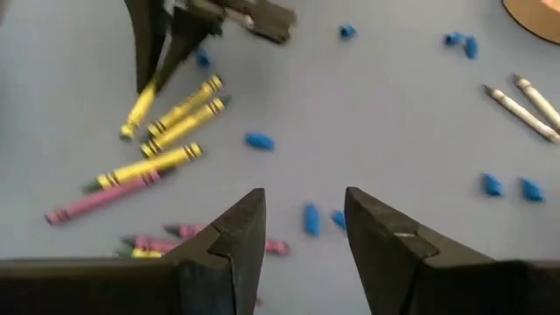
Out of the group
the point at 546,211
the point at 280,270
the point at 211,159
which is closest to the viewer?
the point at 280,270

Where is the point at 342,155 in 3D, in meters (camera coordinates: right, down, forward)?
(0.057, 0.000, 0.259)

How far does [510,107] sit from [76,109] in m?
0.428

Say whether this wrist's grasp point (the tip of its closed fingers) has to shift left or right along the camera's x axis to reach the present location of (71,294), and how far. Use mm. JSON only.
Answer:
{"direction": "left", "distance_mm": 37}

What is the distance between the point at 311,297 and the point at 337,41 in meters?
0.256

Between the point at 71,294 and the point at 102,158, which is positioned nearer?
the point at 71,294

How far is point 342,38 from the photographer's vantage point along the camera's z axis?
31.8cm

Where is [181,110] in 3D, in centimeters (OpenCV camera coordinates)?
(-8.5, -3.9, 25.0)

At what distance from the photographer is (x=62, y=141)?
232 mm

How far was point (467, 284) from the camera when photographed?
4.8cm

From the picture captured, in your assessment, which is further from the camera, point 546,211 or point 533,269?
point 546,211

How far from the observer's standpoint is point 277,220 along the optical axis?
0.228m

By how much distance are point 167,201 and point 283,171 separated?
0.096m

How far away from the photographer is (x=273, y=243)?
0.713 feet

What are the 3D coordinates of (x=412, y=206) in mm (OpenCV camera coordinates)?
(116, 44, 249)

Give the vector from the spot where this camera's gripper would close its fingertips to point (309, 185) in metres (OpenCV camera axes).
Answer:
(0.015, 0.007, 0.134)

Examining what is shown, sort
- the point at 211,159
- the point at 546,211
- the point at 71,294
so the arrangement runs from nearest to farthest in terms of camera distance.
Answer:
the point at 71,294, the point at 211,159, the point at 546,211

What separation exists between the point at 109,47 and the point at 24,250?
187mm

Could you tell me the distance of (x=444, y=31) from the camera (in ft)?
1.134

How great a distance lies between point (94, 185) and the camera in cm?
22.1

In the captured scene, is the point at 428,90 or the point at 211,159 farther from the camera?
the point at 428,90

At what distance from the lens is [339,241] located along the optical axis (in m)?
0.228

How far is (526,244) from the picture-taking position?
0.248m

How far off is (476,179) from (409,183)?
0.231 ft

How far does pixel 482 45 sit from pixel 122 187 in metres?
0.421

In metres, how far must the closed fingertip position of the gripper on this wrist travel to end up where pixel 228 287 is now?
0.057

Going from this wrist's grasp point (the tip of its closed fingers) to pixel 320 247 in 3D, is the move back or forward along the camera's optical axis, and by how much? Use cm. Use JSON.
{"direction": "forward", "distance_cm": 11.5}
